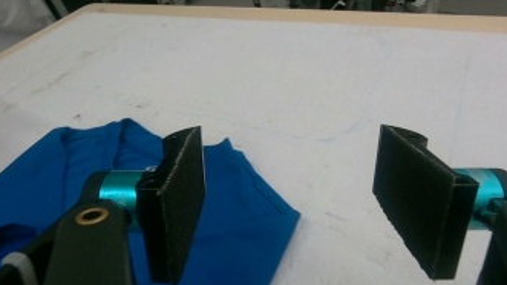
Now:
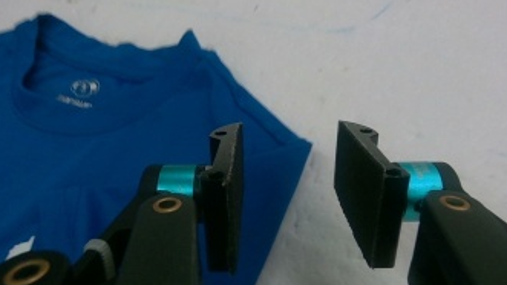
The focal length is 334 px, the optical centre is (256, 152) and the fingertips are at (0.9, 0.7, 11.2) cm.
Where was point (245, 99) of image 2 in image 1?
[260, 183]
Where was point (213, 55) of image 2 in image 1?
[241, 154]
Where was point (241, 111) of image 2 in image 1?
[257, 190]
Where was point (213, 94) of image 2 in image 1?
[240, 179]
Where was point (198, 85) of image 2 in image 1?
[230, 173]
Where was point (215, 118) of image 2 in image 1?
[241, 196]
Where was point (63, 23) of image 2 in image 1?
[138, 125]
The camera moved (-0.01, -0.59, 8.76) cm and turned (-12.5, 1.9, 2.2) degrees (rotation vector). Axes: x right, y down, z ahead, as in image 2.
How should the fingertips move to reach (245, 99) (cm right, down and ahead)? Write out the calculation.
Same point in image 1: (260, 183)
Lens distortion: small
Without the rotation = (260, 183) rotated by (12.5, -1.9, -2.2) degrees = (249, 110)
Disparity in y = 110 - 99 = 11 px
Pixels from centre = 110 - 152 = -42 px
Depth = (focal length * move down - pixels from centre * move ahead) / disparity = (334 * (-0.59) - (-42) * 8.76) / 11 = (-197.06 - (-367.92)) / 11 = 170.86 / 11 = 15.5 cm
Right of the camera = (x - centre x) * depth / focal length = (245 - 256) * 15.5 / 334 = -0.5 cm
Down from the camera = (y - centre y) * depth / focal length = (99 - 152) * 15.5 / 334 = -2.5 cm
From the fingertips = (right, down, depth) - fingertips = (-0.5, -2.5, 15.5) - (0.9, 0.7, 11.2) = (-1.4, -3.2, 4.3) cm
If I closed now, would that point be between the fingertips? no
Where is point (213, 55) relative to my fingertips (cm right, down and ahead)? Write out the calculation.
Same point in image 1: (241, 154)
Lens distortion: small
Without the rotation = (241, 154) rotated by (12.5, -1.9, -2.2) degrees = (228, 81)
Disparity in y = 81 - 55 = 26 px
Pixels from centre = 81 - 152 = -71 px
Depth = (focal length * move down - pixels from centre * move ahead) / disparity = (334 * (-0.59) - (-71) * 8.76) / 26 = (-197.06 - (-621.96)) / 26 = 424.9 / 26 = 16.3 cm
Right of the camera = (x - centre x) * depth / focal length = (213 - 256) * 16.3 / 334 = -2.1 cm
Down from the camera = (y - centre y) * depth / focal length = (55 - 152) * 16.3 / 334 = -4.7 cm
From the fingertips = (right, down, depth) - fingertips = (-2.1, -4.7, 16.3) - (0.9, 0.7, 11.2) = (-3.0, -5.4, 5.1) cm
If I closed now, would that point be between the fingertips? no
